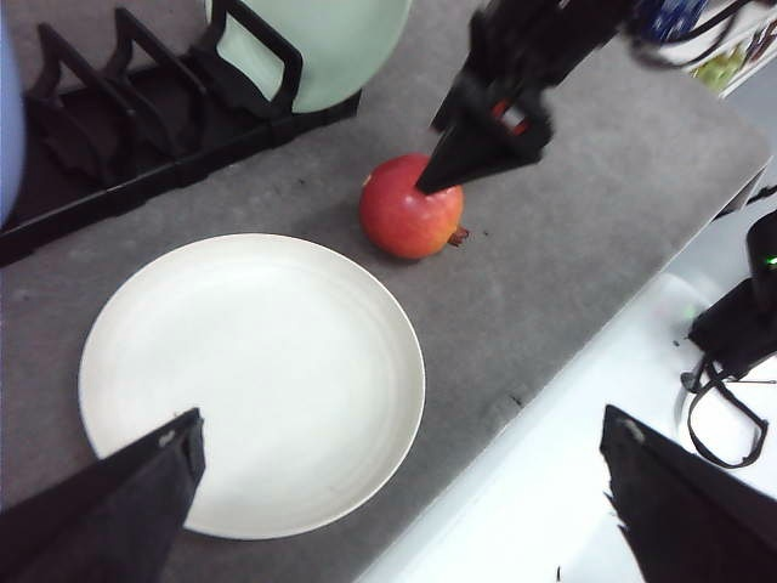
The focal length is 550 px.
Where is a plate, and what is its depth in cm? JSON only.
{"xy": [268, 333], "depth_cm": 37.7}
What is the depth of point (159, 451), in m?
0.101
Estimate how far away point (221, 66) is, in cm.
48.7
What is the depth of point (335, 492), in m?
0.326
